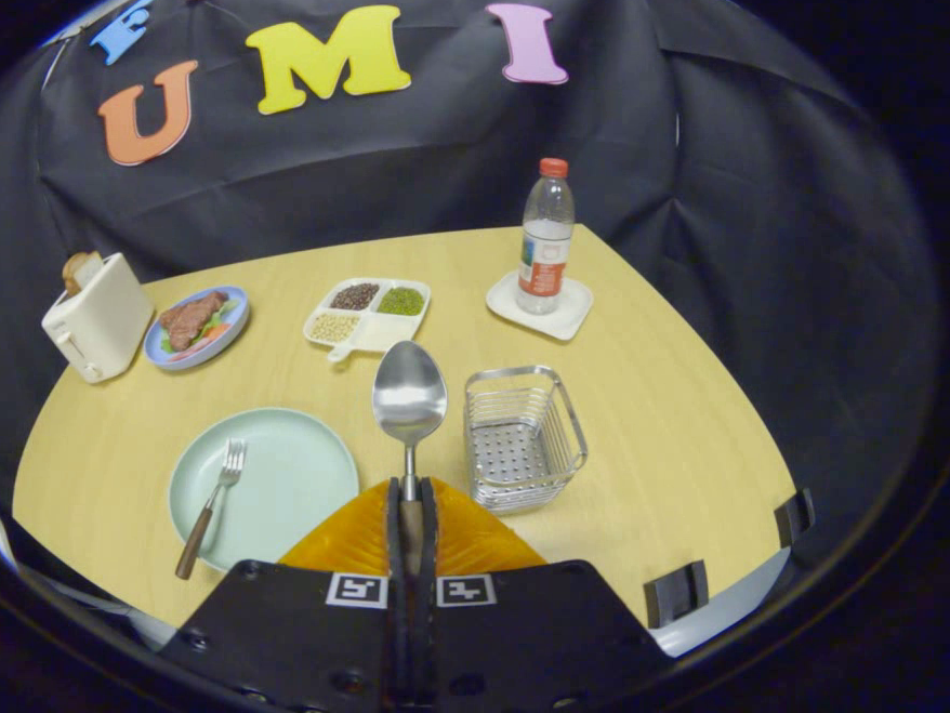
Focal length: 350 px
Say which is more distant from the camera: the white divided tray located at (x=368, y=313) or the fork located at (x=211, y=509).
The white divided tray
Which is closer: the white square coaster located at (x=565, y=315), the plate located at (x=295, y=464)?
The plate
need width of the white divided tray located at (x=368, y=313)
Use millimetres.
179 mm
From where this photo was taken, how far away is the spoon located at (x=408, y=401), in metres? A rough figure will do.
0.17 m
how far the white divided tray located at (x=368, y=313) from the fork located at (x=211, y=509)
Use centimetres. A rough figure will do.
34 cm
